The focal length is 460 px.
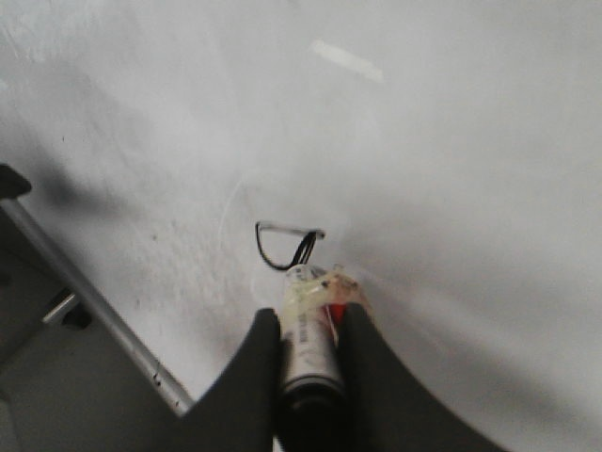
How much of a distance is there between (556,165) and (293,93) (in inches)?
4.21

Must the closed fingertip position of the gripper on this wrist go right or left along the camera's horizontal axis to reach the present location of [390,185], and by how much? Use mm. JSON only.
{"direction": "right", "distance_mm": 33}

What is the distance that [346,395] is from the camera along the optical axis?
0.274ft

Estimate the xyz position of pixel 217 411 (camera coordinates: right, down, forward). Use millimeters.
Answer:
(-13, 30, 70)

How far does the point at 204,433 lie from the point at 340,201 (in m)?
0.140

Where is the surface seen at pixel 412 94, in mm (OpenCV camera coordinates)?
(40, -45, 170)

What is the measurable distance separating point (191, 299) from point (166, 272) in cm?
2.5

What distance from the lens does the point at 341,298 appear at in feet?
0.449

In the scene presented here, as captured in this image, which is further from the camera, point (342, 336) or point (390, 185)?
point (390, 185)

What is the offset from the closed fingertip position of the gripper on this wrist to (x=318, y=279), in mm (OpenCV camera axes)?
(4, -11, 35)

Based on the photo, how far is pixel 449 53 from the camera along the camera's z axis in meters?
0.160

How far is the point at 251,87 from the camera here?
0.214 metres

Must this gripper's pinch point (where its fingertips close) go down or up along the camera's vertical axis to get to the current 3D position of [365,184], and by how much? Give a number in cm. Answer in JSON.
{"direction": "up", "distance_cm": 4.5}

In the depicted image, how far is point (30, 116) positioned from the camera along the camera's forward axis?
0.350 meters

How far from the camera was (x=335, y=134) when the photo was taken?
0.192 m

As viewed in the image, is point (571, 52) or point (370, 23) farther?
point (370, 23)

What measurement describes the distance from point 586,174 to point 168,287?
0.745 feet

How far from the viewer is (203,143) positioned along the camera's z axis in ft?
0.787

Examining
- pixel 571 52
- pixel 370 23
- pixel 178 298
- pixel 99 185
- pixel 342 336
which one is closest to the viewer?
pixel 342 336

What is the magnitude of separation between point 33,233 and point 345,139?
0.313 m

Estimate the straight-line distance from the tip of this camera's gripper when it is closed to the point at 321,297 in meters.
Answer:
0.018

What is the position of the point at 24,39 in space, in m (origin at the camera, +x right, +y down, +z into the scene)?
(-0.201, -0.127, 0.333)

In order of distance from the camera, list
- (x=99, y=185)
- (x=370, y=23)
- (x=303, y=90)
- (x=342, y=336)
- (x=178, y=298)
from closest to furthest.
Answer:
(x=342, y=336) → (x=370, y=23) → (x=303, y=90) → (x=178, y=298) → (x=99, y=185)

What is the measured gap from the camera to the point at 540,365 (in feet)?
0.523

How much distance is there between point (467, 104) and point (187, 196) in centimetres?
15.7

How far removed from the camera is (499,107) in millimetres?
153

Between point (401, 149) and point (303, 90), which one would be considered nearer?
point (401, 149)
